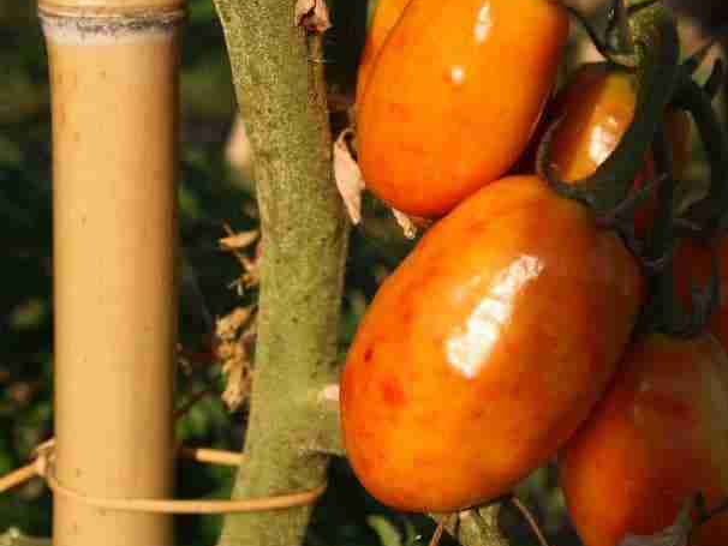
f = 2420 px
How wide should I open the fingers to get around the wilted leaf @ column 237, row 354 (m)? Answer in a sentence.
In reality, the wilted leaf @ column 237, row 354 is 0.007 m wide.
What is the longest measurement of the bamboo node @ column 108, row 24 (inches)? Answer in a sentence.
The object referred to as the bamboo node @ column 108, row 24 is roughly 1.1 in long.
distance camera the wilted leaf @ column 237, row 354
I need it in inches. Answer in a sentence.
In camera coordinates, the wilted leaf @ column 237, row 354 has a depth of 21.0 in.
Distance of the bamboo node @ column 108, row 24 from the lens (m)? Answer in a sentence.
From the viewpoint of this photo, the bamboo node @ column 108, row 24 is 0.471 m away.
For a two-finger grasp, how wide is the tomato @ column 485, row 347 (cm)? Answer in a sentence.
The real width of the tomato @ column 485, row 347 is roughly 4.0 cm.
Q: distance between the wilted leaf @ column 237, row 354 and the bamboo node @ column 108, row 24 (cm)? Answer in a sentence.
The straight-line distance between the wilted leaf @ column 237, row 354 and the bamboo node @ column 108, row 24 is 9.3 cm.
